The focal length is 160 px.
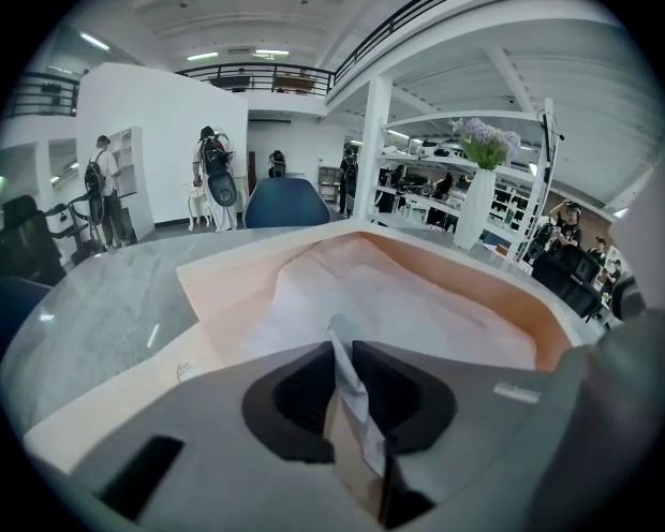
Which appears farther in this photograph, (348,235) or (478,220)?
(478,220)

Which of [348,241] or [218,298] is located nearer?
[218,298]

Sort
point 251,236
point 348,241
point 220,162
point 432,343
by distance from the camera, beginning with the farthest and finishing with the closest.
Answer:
point 220,162 → point 251,236 → point 348,241 → point 432,343

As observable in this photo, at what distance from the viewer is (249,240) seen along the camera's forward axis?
28.2 centimetres

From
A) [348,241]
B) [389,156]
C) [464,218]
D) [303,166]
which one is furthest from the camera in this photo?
[303,166]

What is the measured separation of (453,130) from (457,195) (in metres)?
0.849

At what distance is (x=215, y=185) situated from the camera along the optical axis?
1.446m

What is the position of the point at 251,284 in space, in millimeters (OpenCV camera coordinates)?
(-72, 17, 136)

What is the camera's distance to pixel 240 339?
0.120 metres

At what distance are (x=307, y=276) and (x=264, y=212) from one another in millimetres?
717

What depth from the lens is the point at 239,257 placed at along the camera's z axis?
0.407ft

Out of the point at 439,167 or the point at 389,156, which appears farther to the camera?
the point at 389,156

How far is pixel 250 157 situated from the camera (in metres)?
3.405

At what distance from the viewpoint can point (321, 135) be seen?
13.176 ft

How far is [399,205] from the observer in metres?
2.569

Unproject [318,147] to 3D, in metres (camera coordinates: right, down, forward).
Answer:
(-0.458, -3.538, 4.192)

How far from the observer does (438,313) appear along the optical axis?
0.416 feet

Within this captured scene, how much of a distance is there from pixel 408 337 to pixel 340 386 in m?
0.063

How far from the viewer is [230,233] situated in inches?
12.32

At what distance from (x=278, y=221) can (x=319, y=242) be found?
0.678 meters

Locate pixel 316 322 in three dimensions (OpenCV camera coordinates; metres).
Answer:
(-0.012, 0.044, 0.123)

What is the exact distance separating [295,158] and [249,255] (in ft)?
17.105

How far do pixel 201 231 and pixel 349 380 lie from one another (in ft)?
9.341
